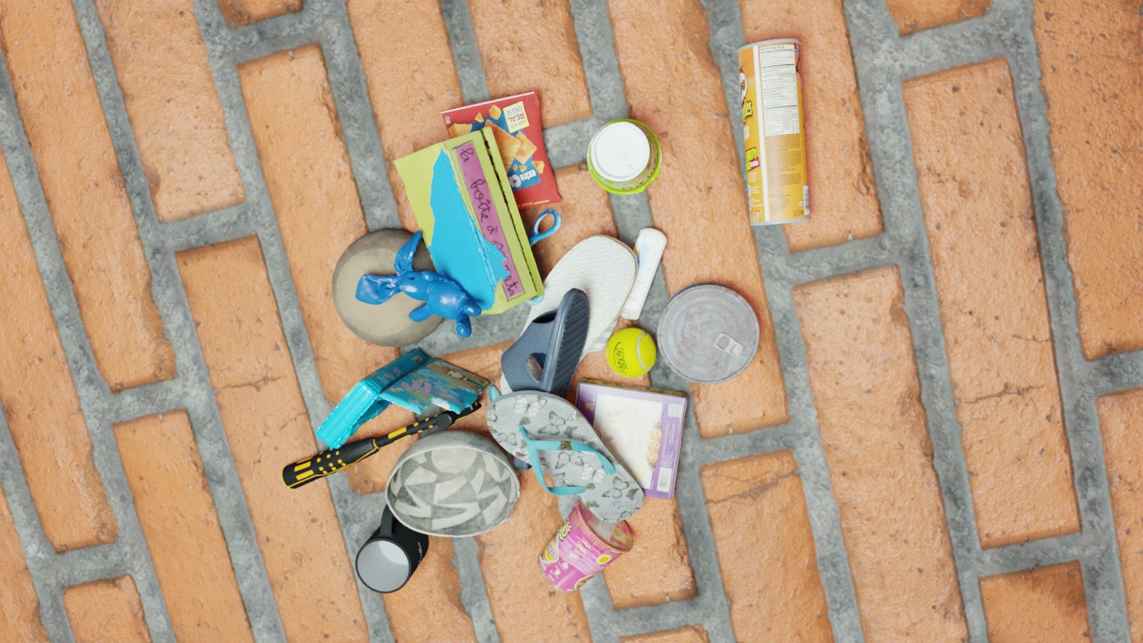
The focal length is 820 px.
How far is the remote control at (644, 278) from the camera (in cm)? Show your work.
Edges: (655, 228), (625, 319)
Real size across the view ≈ 12.7 cm
Apparent size = sqrt((655 - 625)^2 + (319 - 228)^2) = 96 px
Distance from the camera = focal length * real size / apparent size = 820 * 12.7 / 96 = 108.5 cm
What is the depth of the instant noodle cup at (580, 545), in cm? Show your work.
Edges: (605, 521), (558, 589)
Real size across the view ≈ 11.2 cm
Apparent size = sqrt((605 - 558)^2 + (589 - 521)^2) = 83 px
Distance from the camera = focal length * real size / apparent size = 820 * 11.2 / 83 = 110.7 cm
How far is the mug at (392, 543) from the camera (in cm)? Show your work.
Edges: (408, 528), (369, 588)
Real size across the view ≈ 10.0 cm
Apparent size = sqrt((408 - 369)^2 + (588 - 528)^2) = 72 px
Distance from the camera = focal length * real size / apparent size = 820 * 10.0 / 72 = 113.9 cm
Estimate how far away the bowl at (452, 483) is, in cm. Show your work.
Edges: (386, 485), (519, 485)
Real size across the view ≈ 18.0 cm
Apparent size = 519 - 386 = 133 px
Distance from the camera = focal length * real size / apparent size = 820 * 18.0 / 133 = 111.0 cm
